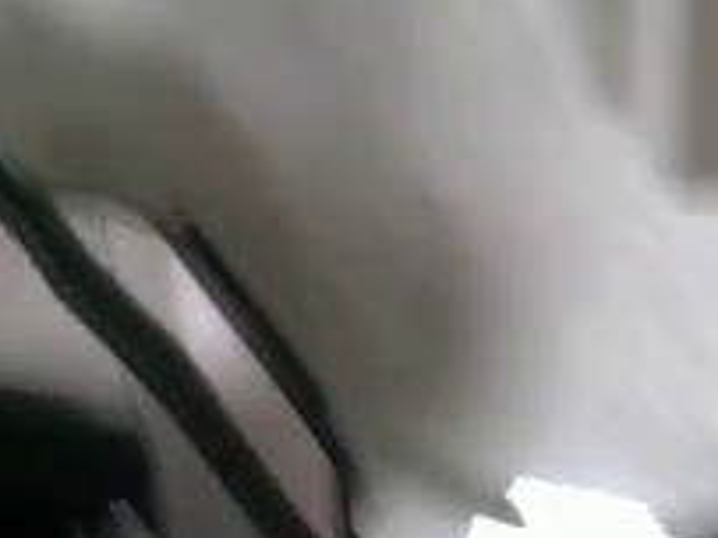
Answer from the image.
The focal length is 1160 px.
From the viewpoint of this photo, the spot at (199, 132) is 79.7 cm away.
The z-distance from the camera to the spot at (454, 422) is 79.7 cm.
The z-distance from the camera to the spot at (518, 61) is 78.1 cm.
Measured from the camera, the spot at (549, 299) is 78.7 cm away.
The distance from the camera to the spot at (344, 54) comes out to 78.7 cm.
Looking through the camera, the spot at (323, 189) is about 79.3 cm away.
